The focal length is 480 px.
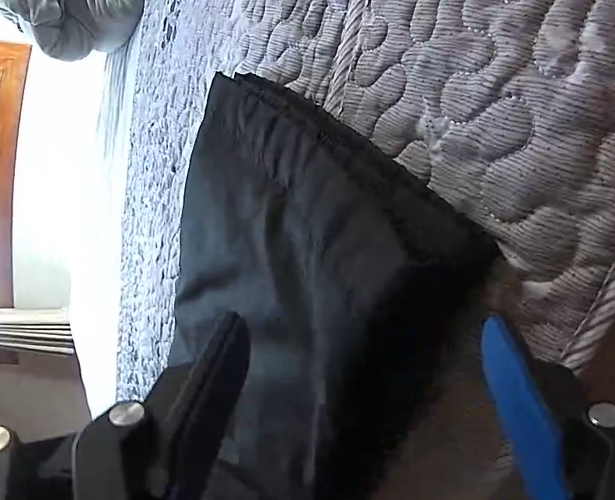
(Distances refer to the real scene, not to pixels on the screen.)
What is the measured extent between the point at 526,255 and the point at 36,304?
2624 mm

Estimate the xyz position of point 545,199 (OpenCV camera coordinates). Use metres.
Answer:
(0.075, -0.015, 0.137)

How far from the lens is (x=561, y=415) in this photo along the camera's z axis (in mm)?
74

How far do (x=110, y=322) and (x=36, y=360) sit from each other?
1742 millimetres

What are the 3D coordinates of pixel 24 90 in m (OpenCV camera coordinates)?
(-1.330, -0.682, 1.830)

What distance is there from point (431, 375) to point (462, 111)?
0.101 m

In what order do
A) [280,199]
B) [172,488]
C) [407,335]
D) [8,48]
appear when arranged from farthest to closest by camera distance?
[8,48] → [280,199] → [407,335] → [172,488]

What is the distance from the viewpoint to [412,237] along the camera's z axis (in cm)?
15.3

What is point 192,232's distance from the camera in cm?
29.3

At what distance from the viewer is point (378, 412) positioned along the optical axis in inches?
7.17

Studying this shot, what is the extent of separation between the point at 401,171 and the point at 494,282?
0.054 m

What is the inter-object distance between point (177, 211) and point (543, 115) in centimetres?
36.6

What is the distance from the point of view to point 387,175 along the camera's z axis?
0.568 ft

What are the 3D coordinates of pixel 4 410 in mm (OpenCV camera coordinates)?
(-1861, 1001, 2357)

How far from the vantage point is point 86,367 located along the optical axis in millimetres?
1491

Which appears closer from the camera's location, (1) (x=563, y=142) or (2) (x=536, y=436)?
(2) (x=536, y=436)

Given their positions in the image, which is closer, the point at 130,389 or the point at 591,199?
the point at 591,199

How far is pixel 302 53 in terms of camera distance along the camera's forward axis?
253 millimetres

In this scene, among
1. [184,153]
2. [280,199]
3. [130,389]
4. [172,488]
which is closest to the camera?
[172,488]

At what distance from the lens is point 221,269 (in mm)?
260

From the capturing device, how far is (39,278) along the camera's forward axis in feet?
7.254

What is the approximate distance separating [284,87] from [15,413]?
3015 mm
